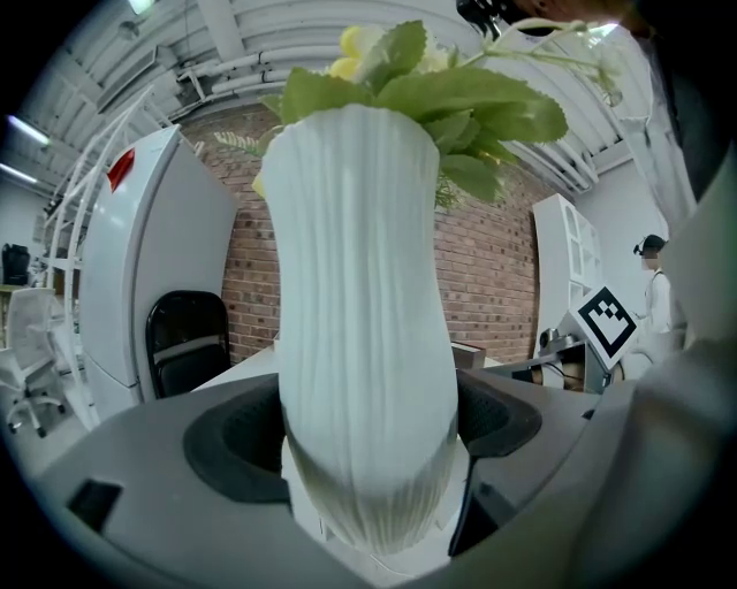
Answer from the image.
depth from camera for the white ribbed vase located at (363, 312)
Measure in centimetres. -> Approximately 5.3cm.
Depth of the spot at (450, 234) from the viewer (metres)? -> Approximately 1.021m.
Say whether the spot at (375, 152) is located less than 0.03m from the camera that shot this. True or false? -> False.
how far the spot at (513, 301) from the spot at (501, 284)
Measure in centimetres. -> Approximately 17.8cm.
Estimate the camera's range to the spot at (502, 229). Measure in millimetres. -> Approximately 1085mm.
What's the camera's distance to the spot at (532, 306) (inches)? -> Approximately 43.6in.
